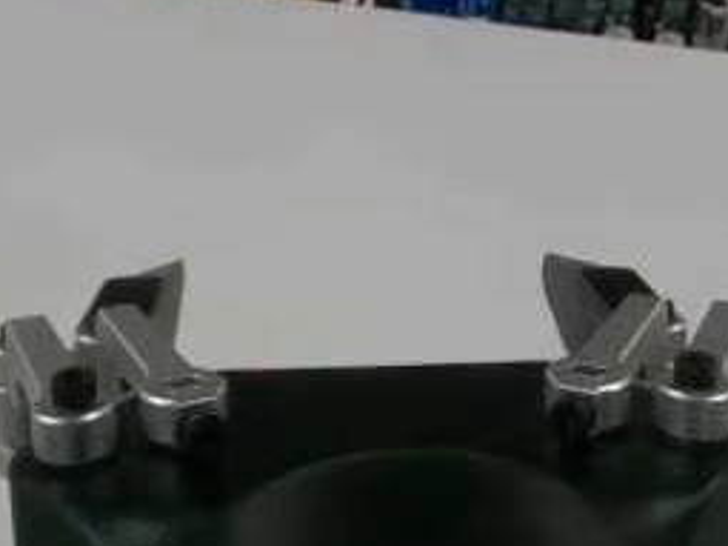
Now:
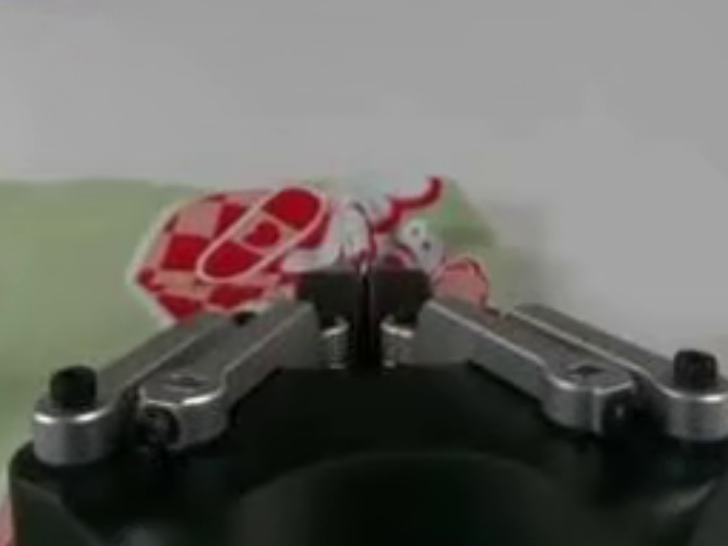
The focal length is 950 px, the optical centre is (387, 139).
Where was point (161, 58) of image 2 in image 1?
out of view
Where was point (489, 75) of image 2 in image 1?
[3, 83]
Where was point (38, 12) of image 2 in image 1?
out of view
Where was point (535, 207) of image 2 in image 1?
out of view
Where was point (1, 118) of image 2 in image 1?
out of view
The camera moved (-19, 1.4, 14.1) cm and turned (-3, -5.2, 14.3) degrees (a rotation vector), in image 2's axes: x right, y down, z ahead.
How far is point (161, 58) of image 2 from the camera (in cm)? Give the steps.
In image 1: out of view, so can't triangulate
Depth ≈ 40.7 cm
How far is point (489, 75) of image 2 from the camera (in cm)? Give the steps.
In image 1: (3, 83)
Lens distortion: small
Corrected for the turn = (3, 83) rotated by (3, 5.2, -14.3) degrees = (91, 119)
Disparity in x = 91 - 489 = -398 px
Pixels from centre = 91 - 387 = -296 px
Depth = (focal length * move right - pixels from centre * move ahead) / disparity = (950 * (-19) - (-296) * 14.1) / (-398) = (-18050 - (-4173.6)) / (-398) = -13876.4 / (-398) = 34.9 cm
